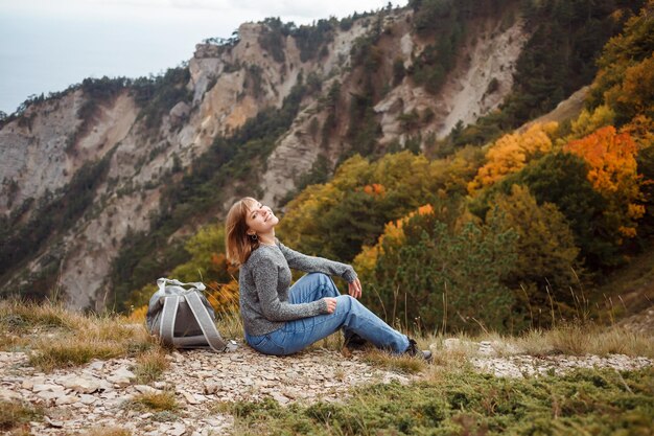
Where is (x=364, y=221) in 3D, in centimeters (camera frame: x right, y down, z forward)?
(242, 20, 3234)

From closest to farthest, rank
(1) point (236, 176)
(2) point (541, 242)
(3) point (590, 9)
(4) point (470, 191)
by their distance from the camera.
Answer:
(2) point (541, 242) < (4) point (470, 191) < (3) point (590, 9) < (1) point (236, 176)

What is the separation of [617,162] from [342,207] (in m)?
15.9

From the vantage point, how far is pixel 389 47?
220 ft

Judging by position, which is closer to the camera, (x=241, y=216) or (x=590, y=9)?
(x=241, y=216)

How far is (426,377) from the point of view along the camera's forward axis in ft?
12.9

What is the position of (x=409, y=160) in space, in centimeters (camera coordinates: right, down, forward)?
(673, -471, 4075)

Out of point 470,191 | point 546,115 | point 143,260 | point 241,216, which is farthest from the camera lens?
point 143,260

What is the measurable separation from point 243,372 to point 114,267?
7361cm

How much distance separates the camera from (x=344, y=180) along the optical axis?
1661 inches

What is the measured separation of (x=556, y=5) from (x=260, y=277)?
53822 millimetres

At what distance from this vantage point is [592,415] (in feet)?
7.34

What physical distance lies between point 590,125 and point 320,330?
28.3 meters

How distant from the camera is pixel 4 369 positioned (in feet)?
12.8

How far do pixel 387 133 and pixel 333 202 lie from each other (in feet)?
76.5

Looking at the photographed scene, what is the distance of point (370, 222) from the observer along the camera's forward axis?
32.3 m

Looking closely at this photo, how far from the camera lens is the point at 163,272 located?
57.4 m

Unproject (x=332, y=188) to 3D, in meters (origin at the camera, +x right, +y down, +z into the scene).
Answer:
(0.48, -2.46, 41.84)

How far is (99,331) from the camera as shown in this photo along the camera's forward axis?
4.83 m

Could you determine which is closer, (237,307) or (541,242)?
(237,307)

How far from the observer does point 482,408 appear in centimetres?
293

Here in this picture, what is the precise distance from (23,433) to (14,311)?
10.8 ft

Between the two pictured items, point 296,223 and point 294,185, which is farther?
point 294,185
